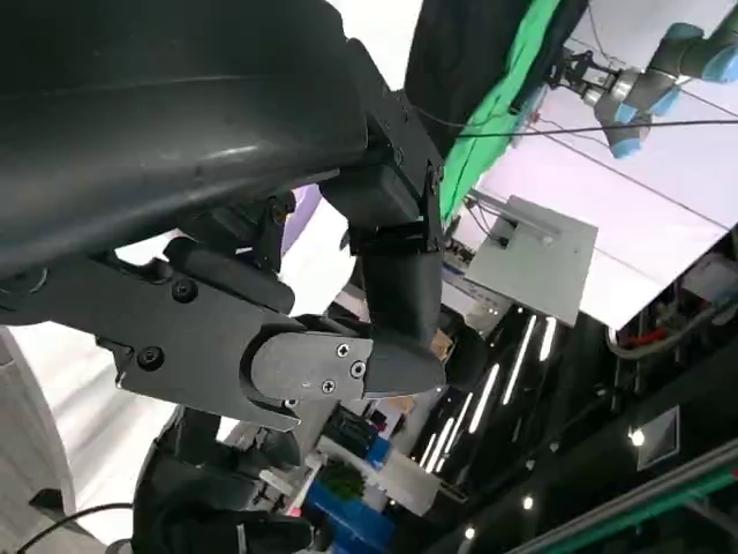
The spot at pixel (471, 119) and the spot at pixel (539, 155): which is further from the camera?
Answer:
I'd go with the spot at pixel (539, 155).
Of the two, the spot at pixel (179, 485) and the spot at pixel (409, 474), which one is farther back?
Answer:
The spot at pixel (409, 474) is more distant.
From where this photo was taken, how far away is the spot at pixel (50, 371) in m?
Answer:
Roughly 0.26 meters.
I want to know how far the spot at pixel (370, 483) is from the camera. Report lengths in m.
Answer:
Estimated at 4.73 meters.
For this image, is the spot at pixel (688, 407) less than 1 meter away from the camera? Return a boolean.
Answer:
False
